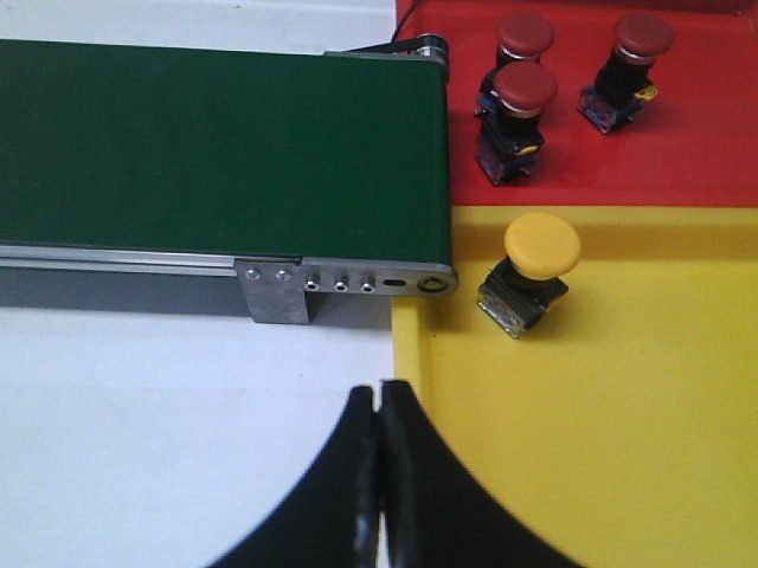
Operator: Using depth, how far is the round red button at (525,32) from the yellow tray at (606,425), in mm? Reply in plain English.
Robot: Measured in 3D, the distance from the round red button at (525,32) to the yellow tray at (606,425) is 242 millimeters.
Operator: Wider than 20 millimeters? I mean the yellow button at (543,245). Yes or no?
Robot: yes
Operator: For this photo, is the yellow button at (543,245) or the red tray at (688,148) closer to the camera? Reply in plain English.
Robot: Weighing the yellow button at (543,245) against the red tray at (688,148) for camera distance, the nearer is the yellow button.
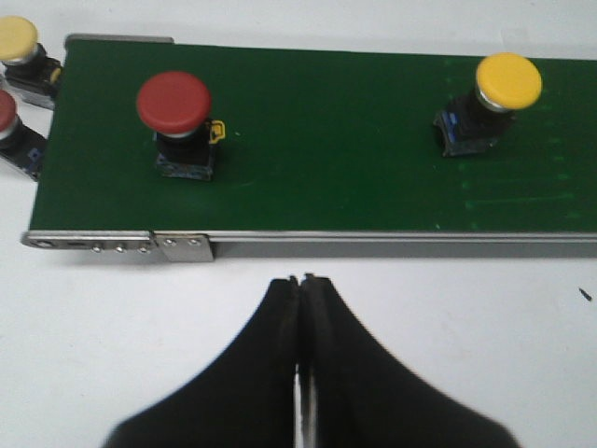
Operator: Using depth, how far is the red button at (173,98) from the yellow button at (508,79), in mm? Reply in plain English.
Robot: Measured in 3D, the distance from the red button at (173,98) to the yellow button at (508,79) is 193 millimeters.
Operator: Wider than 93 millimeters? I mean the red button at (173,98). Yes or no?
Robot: no
